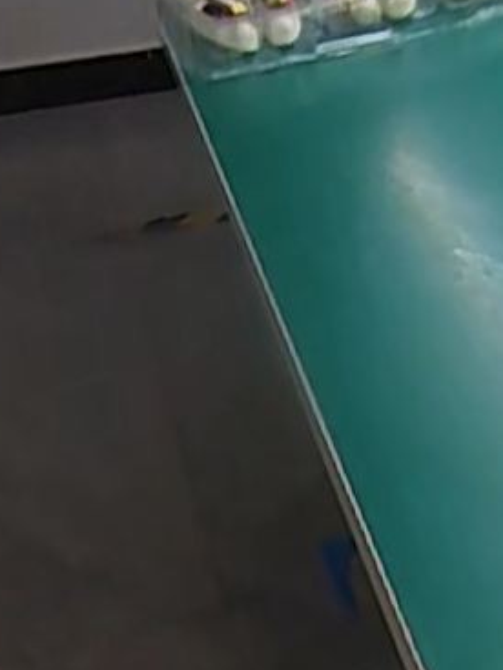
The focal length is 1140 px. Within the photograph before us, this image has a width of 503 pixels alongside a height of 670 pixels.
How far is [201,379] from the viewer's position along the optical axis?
4.471 feet

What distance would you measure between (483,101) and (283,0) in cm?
14.5

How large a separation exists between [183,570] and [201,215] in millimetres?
633

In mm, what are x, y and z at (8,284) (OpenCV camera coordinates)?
(-349, -72, 1648)

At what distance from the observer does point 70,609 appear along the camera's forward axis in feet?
4.201

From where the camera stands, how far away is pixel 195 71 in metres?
0.712

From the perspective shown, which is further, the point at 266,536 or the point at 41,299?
the point at 41,299

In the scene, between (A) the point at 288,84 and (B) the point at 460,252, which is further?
(A) the point at 288,84

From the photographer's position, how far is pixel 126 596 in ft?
4.168

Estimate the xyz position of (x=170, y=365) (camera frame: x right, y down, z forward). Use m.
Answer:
(-0.103, 0.038, 1.451)

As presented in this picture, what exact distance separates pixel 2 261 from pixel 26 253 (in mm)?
36

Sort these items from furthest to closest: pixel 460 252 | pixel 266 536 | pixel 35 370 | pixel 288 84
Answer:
pixel 35 370 → pixel 266 536 → pixel 288 84 → pixel 460 252

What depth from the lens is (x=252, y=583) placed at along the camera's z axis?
1213 millimetres

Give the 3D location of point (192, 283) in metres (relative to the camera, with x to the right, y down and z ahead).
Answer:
(-0.083, -0.073, 1.609)

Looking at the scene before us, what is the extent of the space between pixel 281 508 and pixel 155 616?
7.23 inches

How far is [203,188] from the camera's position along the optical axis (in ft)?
5.678

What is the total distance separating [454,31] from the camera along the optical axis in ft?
2.420

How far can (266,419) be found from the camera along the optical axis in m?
1.235

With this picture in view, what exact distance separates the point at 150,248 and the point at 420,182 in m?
1.086

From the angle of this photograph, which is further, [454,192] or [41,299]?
[41,299]

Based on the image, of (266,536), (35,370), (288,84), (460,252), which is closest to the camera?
(460,252)

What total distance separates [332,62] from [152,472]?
690mm

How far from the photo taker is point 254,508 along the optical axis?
1.236 m
